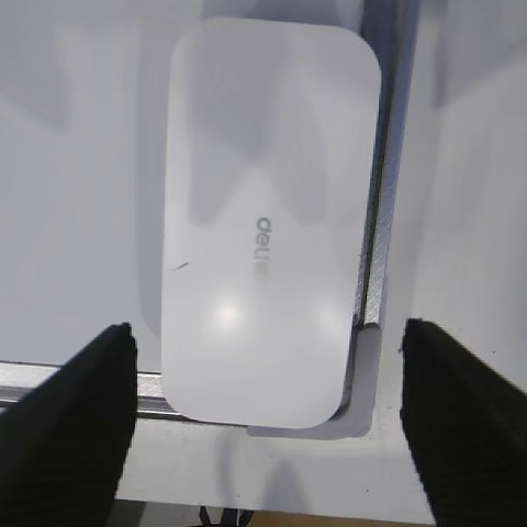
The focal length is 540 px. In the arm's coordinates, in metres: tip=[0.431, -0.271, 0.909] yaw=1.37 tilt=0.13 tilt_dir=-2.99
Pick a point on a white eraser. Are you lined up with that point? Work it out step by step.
White eraser: pixel (266, 219)
Going straight down, the gripper lands at: (270, 281)
Error right in the picture ≈ -0.001 m
Error up in the picture ≈ 0.019 m
Picture right, in the arm's axes = (cos(yaw), sin(yaw)) = (cos(1.37), sin(1.37)) = (0.199, 0.980)
Picture up, in the arm's axes = (-sin(yaw), cos(yaw)) = (-0.980, 0.199)
Move = error right × picture right + error up × picture up = -0.001 × (0.199, 0.980) + 0.019 × (-0.980, 0.199) = (-0.019, 0.003) m
New position = tip + move = (0.431, -0.271) + (-0.019, 0.003) = (0.412, -0.268) m
Distance to move = √((-0.019)² + 0.003²) = 0.019 m
Lined up (within 0.02 m)? 0.019 < 0.02, so yes
